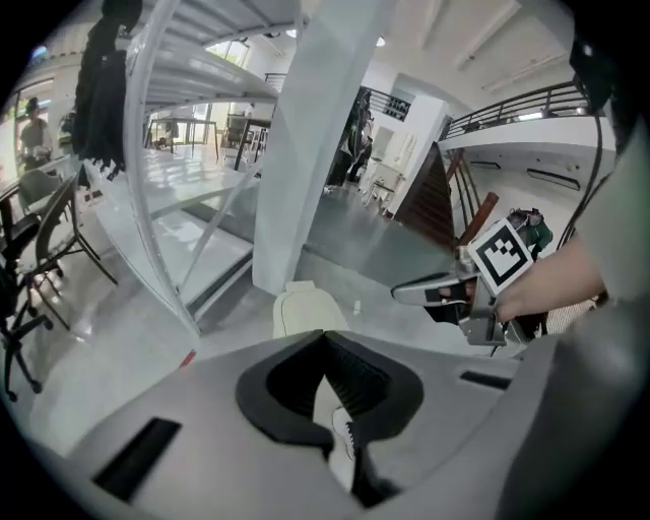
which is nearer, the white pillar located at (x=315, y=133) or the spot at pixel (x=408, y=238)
white pillar located at (x=315, y=133)

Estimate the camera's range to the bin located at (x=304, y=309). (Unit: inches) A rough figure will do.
18

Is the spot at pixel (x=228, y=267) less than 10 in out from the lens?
nope

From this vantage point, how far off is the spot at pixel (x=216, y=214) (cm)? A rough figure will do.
49

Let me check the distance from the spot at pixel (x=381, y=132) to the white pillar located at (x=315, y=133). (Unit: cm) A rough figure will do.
568

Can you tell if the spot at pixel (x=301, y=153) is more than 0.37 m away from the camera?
yep

